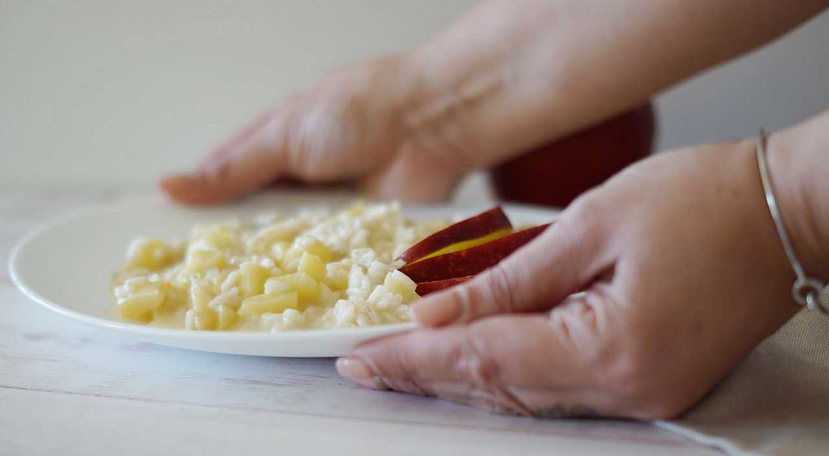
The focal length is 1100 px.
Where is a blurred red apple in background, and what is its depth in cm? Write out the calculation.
Location: (576, 160)
Opposite edges: (498, 195), (653, 127)
Size in pixels = sqrt((653 - 498)^2 + (195 - 127)^2) = 169 px
Real size ≈ 8.3 cm
Distance from the camera = focal length * real size / size in pixels = 1100 * 8.3 / 169 = 54.0 cm
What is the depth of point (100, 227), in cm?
47.0
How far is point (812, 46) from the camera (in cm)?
61.3
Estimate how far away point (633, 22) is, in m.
0.469
